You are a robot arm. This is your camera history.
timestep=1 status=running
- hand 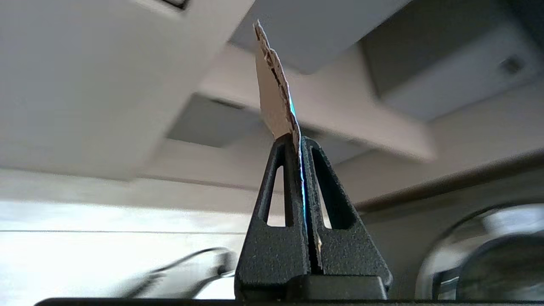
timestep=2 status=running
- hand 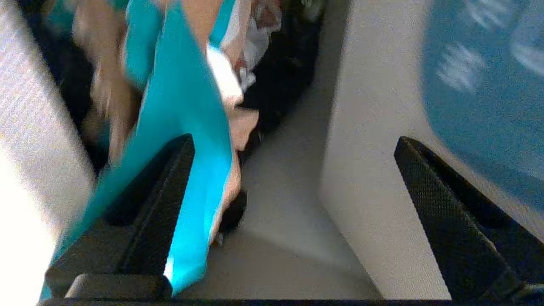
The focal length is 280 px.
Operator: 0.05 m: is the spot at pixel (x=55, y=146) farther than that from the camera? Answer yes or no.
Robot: yes
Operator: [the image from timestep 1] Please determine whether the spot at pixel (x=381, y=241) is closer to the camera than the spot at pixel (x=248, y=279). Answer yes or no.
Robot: no
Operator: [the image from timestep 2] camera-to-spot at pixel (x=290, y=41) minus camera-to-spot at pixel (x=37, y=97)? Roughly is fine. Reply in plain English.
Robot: Relative to the camera, the spot at pixel (x=290, y=41) is deeper than the spot at pixel (x=37, y=97) by 0.42 m.
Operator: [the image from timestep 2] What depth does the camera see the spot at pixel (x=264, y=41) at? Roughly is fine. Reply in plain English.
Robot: The spot at pixel (x=264, y=41) is at a depth of 0.45 m.
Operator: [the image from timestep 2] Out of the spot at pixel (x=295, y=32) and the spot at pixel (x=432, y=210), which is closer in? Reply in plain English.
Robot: Between the spot at pixel (x=432, y=210) and the spot at pixel (x=295, y=32), the nearer to the camera turns out to be the spot at pixel (x=432, y=210).
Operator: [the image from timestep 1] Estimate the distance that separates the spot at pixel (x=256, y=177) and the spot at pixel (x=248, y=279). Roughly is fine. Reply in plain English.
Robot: The direct distance between the spot at pixel (x=256, y=177) and the spot at pixel (x=248, y=279) works out to 0.91 m.
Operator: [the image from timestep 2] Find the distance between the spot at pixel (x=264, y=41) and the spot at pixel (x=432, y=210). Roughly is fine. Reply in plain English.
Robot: The straight-line distance between the spot at pixel (x=264, y=41) and the spot at pixel (x=432, y=210) is 0.42 m.
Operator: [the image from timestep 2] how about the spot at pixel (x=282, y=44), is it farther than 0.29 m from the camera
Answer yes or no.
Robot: yes
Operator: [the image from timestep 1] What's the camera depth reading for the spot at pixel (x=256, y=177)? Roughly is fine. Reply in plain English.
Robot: The depth at the spot at pixel (x=256, y=177) is 0.98 m.
